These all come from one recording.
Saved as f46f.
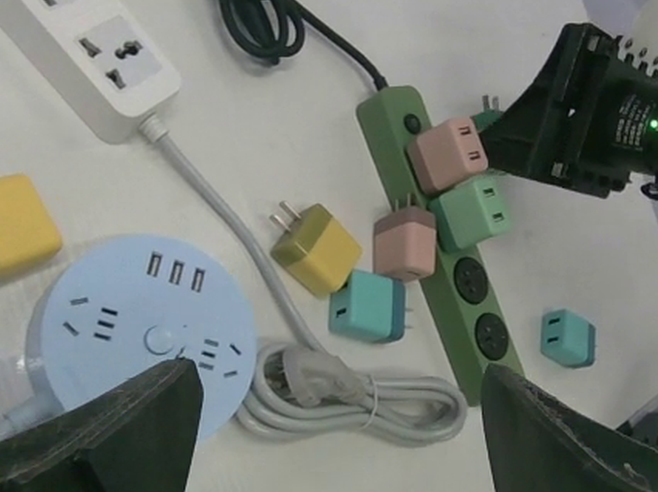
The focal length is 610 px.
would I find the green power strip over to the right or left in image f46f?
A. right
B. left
A. right
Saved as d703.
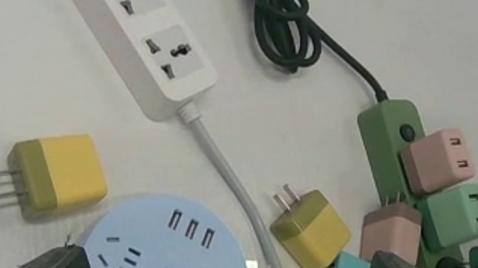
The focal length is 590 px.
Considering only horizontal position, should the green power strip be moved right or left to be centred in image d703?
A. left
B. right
A. left
